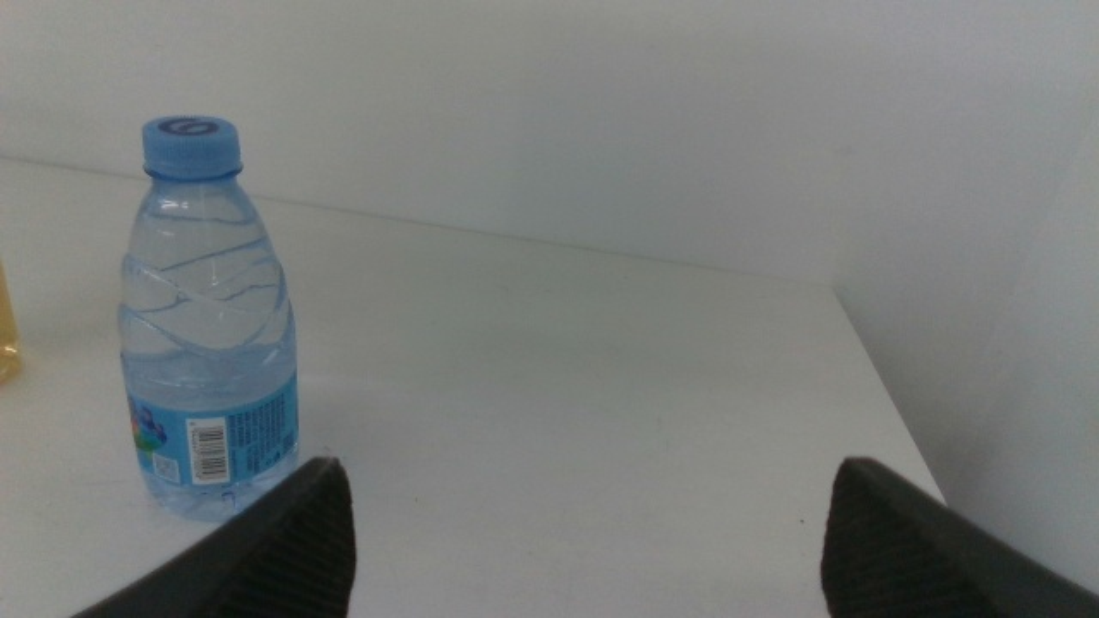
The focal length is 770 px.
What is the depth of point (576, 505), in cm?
37.7
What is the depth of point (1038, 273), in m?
0.611
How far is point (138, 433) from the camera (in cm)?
31.5
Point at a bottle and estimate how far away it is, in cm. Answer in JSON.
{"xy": [203, 308], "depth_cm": 28.9}
